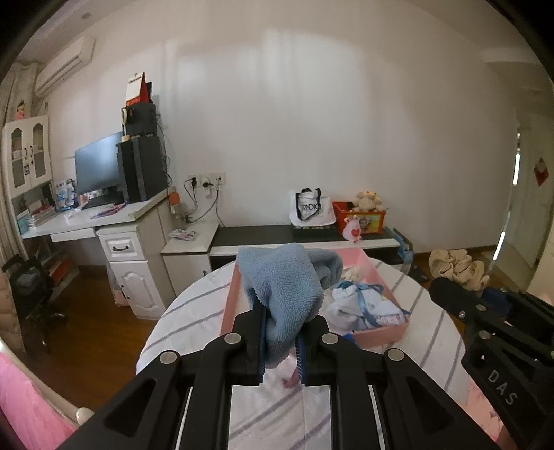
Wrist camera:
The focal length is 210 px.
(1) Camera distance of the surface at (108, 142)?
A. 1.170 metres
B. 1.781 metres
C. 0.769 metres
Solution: A
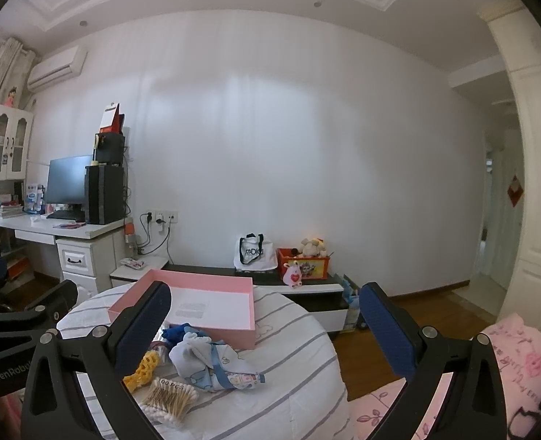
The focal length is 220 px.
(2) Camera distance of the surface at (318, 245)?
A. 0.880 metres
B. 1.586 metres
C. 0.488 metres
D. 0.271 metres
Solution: B
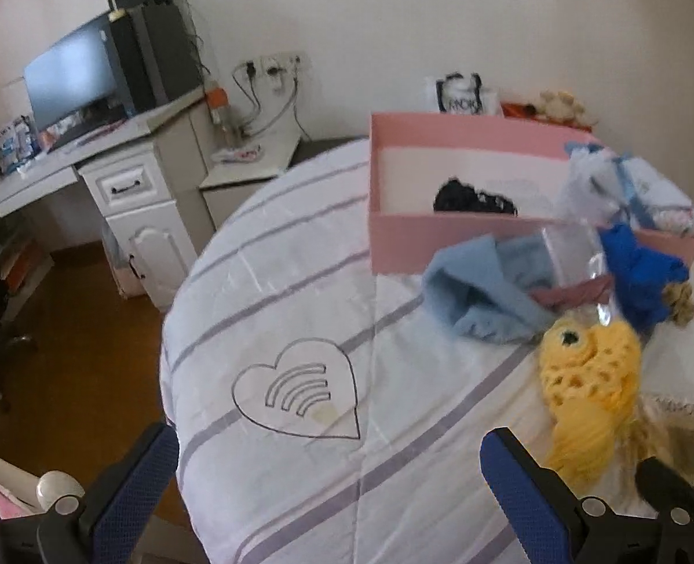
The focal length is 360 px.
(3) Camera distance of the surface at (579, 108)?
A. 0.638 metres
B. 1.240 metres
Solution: B
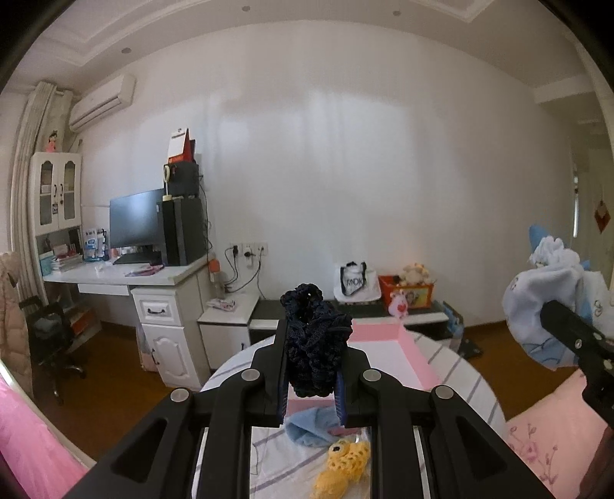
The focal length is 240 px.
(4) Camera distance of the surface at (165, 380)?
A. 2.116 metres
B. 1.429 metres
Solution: B
